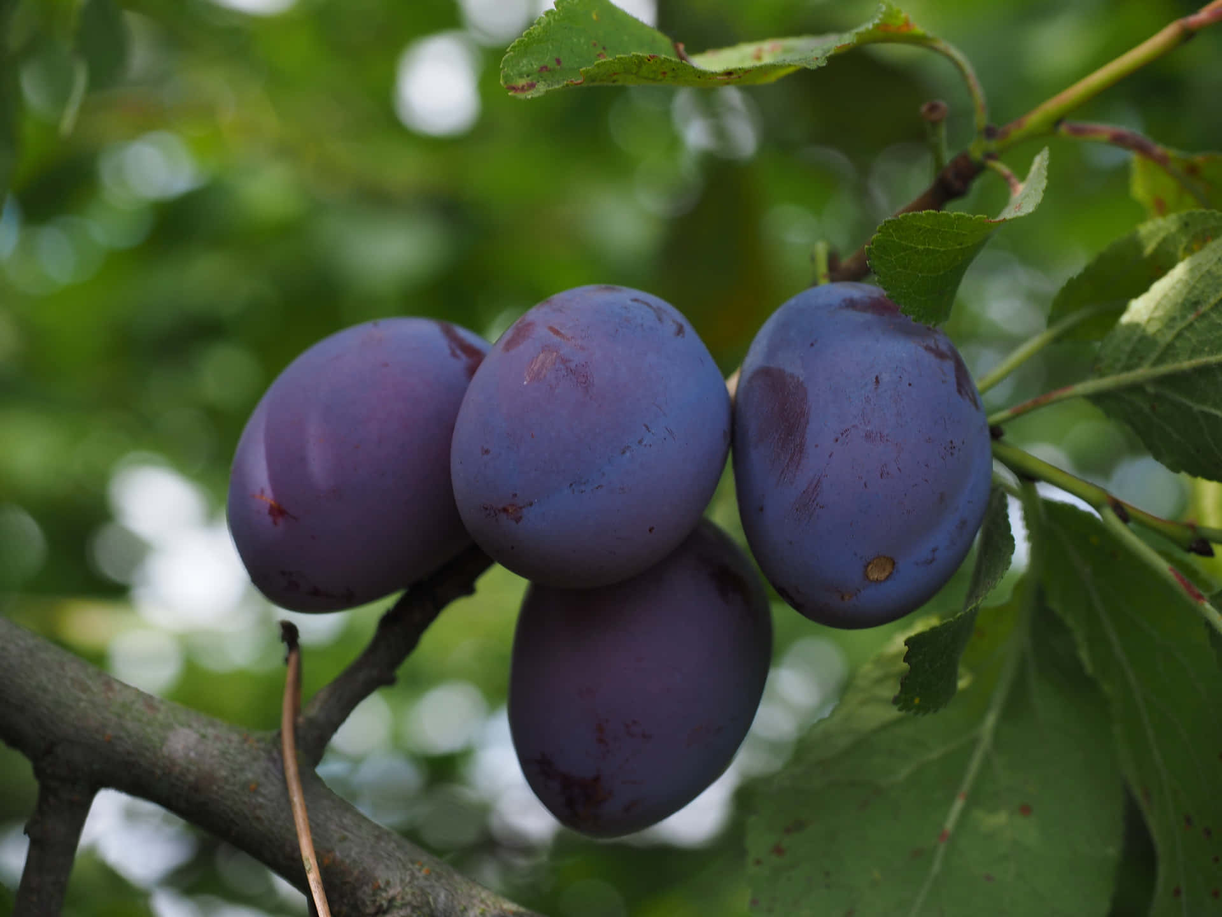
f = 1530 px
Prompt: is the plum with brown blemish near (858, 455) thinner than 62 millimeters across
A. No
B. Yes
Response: B

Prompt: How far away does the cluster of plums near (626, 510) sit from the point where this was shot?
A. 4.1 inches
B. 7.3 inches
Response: B

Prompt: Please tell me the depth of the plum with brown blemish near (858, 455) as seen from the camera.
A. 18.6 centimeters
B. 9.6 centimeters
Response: A

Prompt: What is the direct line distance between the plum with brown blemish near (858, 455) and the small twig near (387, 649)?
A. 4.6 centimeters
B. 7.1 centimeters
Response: B

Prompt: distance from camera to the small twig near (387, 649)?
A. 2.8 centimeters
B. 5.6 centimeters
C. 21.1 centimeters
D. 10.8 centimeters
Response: C

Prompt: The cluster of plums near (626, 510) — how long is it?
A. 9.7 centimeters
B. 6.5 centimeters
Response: A

